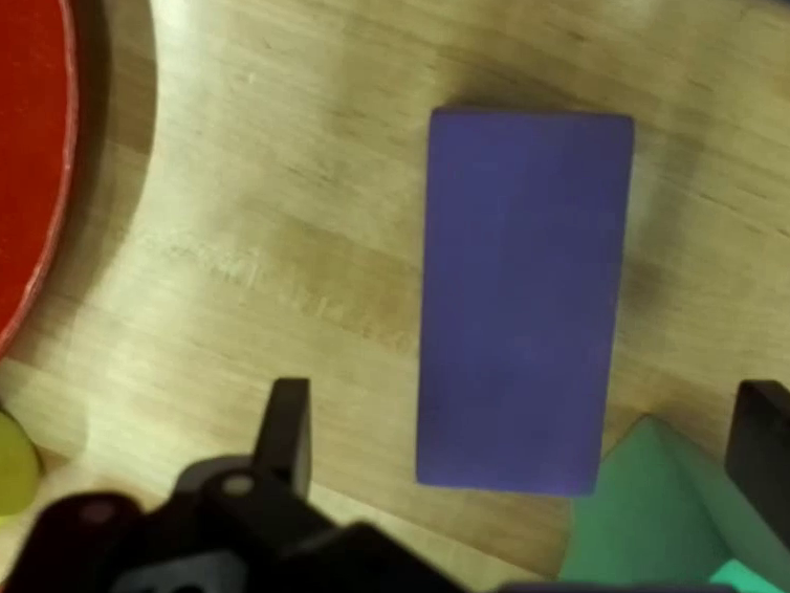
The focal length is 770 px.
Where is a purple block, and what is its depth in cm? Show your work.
Position in the image: (522, 302)
Opposite edges: (514, 491), (532, 112)
Apparent span = √((532 - 514)² + (491 - 112)²) = 379 px
Physical span ≈ 7.4 cm
Depth = focal length · physical span / apparent span = 770 · 7.4 / 379 = 15.0 cm
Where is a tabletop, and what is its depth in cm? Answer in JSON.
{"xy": [286, 185], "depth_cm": 22.1}
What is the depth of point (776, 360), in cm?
21.9
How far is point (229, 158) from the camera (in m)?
0.22
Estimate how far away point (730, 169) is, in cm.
20.6
